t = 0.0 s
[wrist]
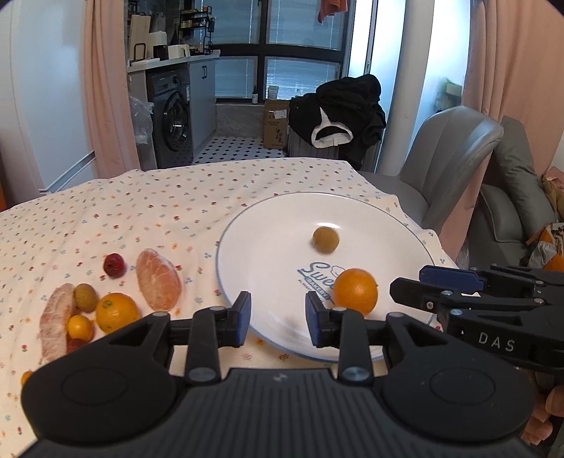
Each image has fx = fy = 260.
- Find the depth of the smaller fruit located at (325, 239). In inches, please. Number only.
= 10.5
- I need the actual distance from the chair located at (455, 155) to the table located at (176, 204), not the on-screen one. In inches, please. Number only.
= 36.6
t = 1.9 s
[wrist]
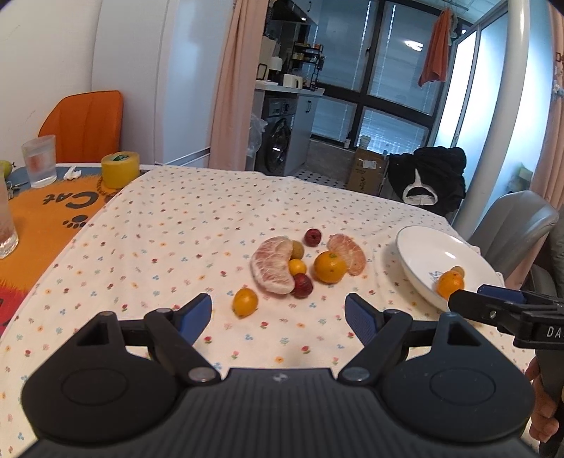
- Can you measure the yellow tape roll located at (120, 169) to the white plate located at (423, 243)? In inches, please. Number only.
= 21.4
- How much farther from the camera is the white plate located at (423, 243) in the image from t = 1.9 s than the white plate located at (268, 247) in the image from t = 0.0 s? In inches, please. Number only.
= 4.9
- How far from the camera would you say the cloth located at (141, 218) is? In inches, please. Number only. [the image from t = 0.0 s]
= 11.9
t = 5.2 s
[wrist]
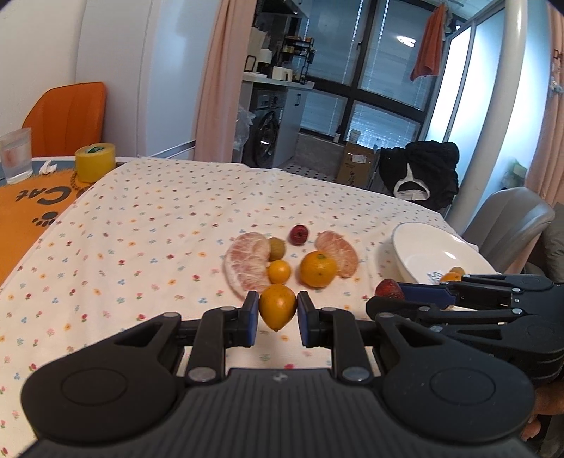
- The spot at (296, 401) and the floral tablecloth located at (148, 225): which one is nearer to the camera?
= spot at (296, 401)
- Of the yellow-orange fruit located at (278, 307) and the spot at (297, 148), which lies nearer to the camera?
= yellow-orange fruit located at (278, 307)
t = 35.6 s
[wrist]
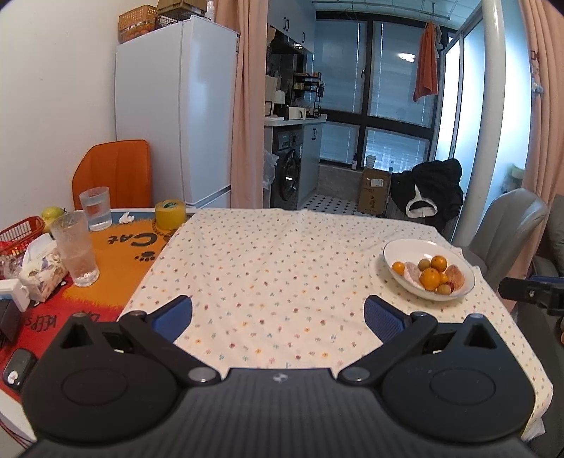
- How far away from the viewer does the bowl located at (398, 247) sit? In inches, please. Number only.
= 20.6
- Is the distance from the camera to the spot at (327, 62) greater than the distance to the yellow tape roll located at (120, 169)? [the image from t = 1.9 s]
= yes
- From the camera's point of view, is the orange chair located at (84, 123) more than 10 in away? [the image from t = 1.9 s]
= yes
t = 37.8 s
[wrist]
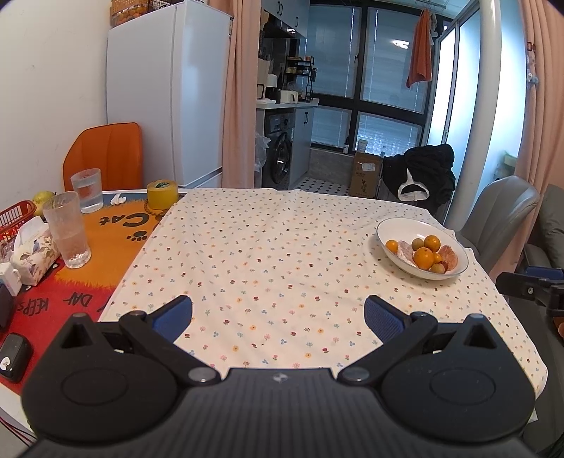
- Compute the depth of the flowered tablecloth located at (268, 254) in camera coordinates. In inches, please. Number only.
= 18.1
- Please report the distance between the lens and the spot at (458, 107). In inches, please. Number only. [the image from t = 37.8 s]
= 54.4
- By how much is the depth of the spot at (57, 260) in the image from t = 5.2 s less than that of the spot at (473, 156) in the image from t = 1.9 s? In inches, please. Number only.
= 36.6
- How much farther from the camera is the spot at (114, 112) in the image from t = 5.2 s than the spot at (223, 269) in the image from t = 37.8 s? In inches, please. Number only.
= 14.3
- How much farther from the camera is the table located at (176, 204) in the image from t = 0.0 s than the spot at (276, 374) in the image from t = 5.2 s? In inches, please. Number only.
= 10.9
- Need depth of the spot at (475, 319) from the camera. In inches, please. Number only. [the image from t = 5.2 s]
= 4.4
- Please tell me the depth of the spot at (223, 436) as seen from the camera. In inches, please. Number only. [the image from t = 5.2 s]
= 1.6
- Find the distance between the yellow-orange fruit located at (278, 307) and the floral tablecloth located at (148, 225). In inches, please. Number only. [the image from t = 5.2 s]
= 9.0
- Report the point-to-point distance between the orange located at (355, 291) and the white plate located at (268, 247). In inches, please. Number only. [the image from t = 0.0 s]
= 4.0
